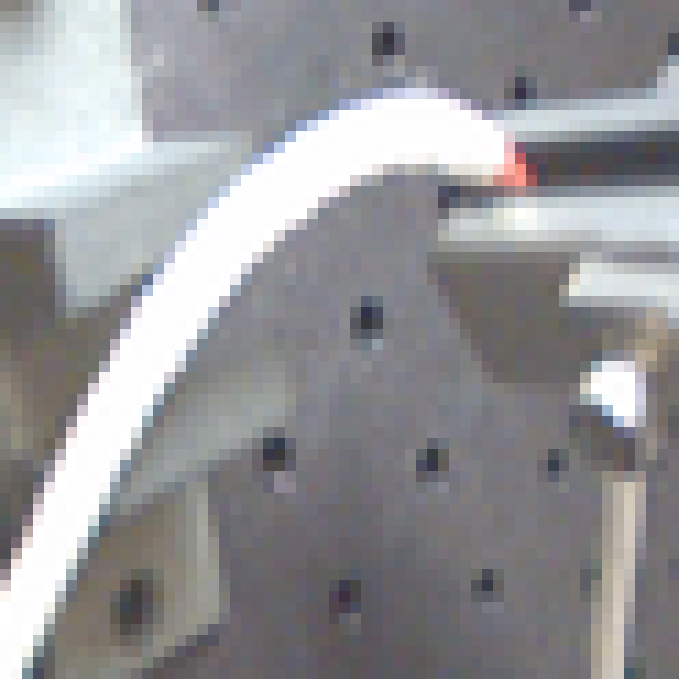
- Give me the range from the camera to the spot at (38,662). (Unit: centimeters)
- 14.7 cm
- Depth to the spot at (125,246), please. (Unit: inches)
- 4.8 in
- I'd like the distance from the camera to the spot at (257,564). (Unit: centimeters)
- 17.0 cm
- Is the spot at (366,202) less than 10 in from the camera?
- Yes
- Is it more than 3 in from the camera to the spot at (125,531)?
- Yes
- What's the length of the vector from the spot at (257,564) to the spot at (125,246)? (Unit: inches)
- 2.3 in
